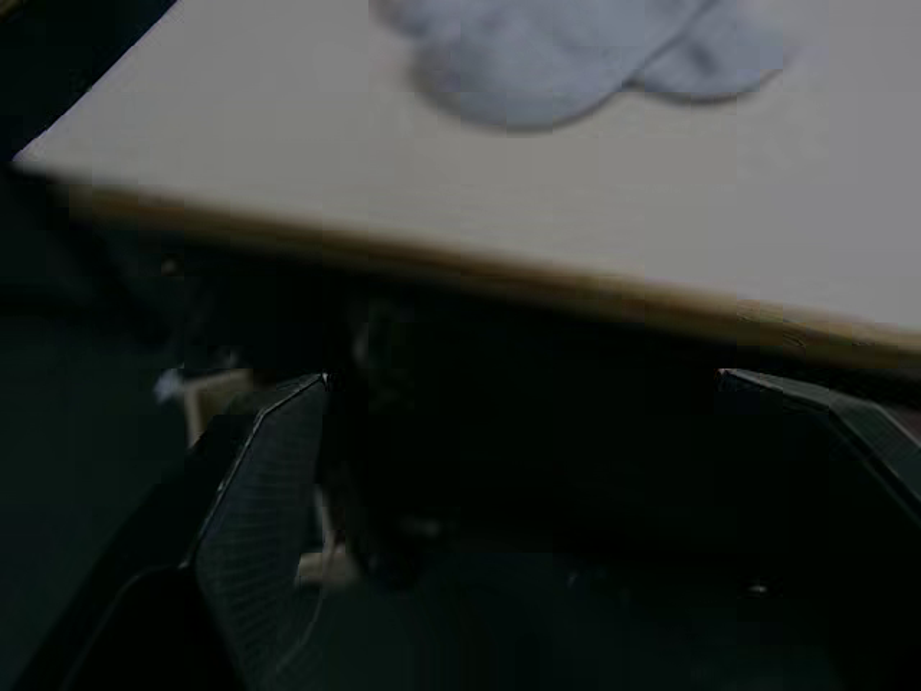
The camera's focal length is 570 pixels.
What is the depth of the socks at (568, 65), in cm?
26.0
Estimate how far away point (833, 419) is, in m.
0.072
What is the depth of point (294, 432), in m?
0.087
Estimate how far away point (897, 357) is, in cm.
17.6
